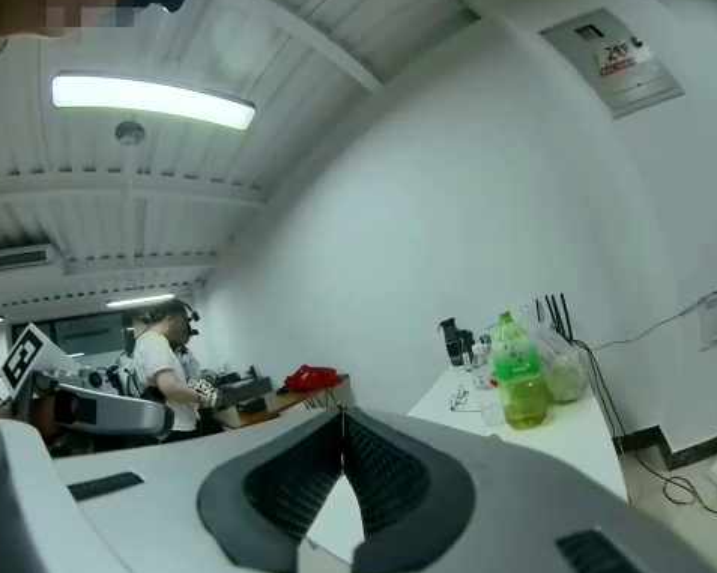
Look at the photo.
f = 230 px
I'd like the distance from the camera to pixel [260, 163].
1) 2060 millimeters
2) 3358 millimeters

1)

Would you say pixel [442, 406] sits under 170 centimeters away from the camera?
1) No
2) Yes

2)

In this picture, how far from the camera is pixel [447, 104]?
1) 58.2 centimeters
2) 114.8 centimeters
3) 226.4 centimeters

2)

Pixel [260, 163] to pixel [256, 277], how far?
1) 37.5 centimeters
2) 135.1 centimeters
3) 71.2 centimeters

2)

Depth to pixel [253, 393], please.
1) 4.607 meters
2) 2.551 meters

2)

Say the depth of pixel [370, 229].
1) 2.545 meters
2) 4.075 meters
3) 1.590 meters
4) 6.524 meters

3)

